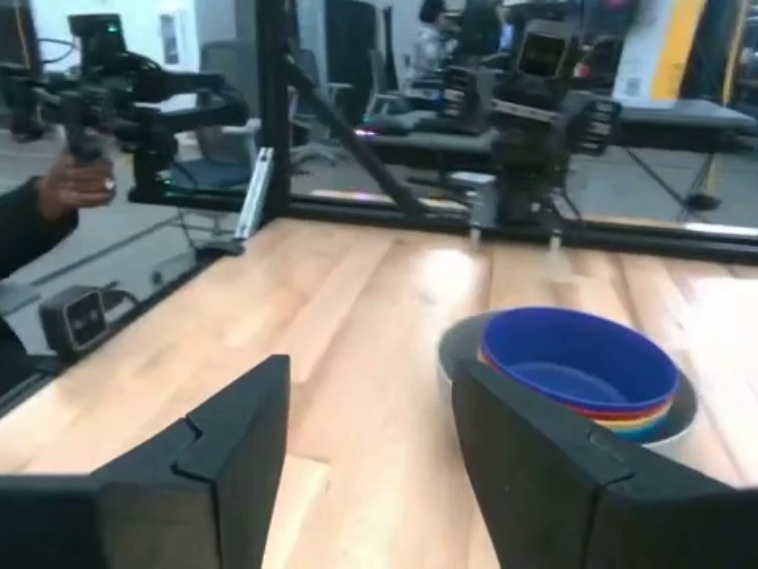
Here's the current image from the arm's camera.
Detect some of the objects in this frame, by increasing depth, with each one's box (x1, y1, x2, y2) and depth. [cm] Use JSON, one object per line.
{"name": "gray bowl", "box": [437, 313, 698, 460], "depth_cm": 36.7}
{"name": "blue bowl", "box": [482, 308, 679, 413], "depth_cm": 37.3}

